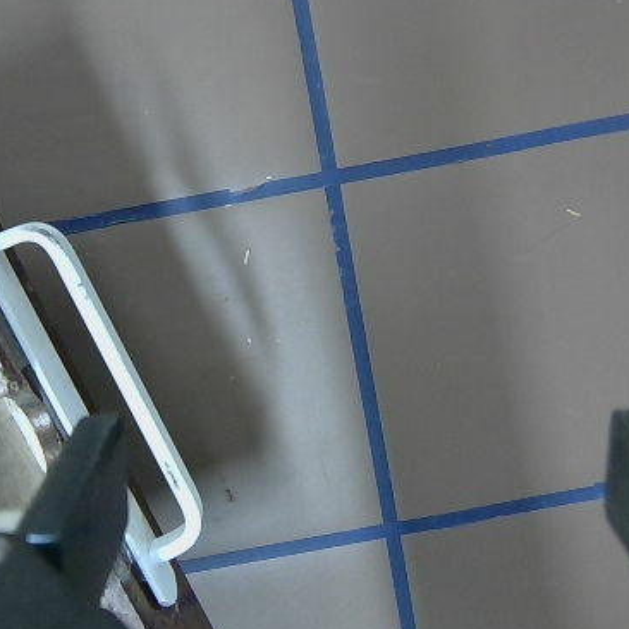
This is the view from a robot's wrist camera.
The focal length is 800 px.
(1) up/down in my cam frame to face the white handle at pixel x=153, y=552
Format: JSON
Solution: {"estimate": "down"}
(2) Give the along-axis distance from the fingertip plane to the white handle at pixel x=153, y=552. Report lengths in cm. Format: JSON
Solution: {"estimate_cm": 18.4}
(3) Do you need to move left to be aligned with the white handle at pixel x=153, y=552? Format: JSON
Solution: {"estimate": true}
